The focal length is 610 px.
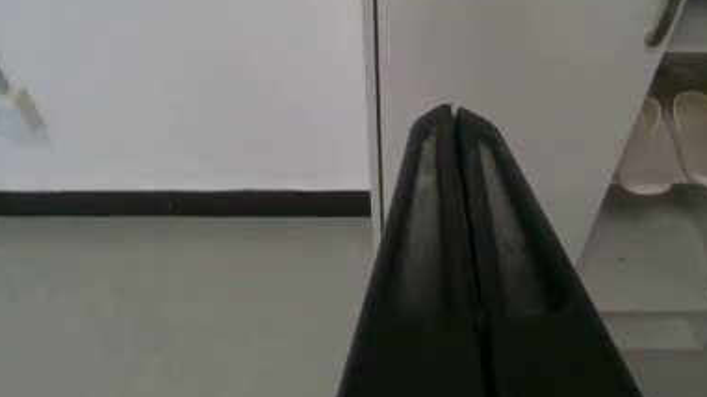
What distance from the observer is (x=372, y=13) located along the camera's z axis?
1.642 ft

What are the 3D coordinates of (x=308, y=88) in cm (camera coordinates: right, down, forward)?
(-7.5, -18.8, 103.0)

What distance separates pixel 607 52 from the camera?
557mm

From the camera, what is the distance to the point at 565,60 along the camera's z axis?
0.564 m

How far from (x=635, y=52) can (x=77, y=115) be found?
94.1 cm

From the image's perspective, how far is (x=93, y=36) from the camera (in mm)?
970

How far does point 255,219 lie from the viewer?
131.4 cm

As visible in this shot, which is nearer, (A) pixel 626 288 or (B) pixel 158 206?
(A) pixel 626 288

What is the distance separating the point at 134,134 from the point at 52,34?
0.761ft

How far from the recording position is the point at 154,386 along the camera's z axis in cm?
112.6

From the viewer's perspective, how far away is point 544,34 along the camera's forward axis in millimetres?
539

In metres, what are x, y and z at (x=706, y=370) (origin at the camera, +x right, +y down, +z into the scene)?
(0.648, 0.316, 1.089)

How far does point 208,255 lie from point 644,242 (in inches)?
33.08

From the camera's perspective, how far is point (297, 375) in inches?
44.20

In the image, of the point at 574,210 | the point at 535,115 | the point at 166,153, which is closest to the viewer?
the point at 535,115

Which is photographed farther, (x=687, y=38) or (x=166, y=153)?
(x=166, y=153)

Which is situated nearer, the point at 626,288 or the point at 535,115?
the point at 535,115

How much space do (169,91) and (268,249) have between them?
0.385 m

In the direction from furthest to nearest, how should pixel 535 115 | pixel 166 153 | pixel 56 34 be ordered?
pixel 166 153 → pixel 56 34 → pixel 535 115

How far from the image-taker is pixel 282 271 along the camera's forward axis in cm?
124.3

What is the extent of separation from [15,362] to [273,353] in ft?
1.519

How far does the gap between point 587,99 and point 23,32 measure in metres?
0.853

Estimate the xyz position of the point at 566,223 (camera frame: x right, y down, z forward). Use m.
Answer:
(0.280, 0.033, 0.784)
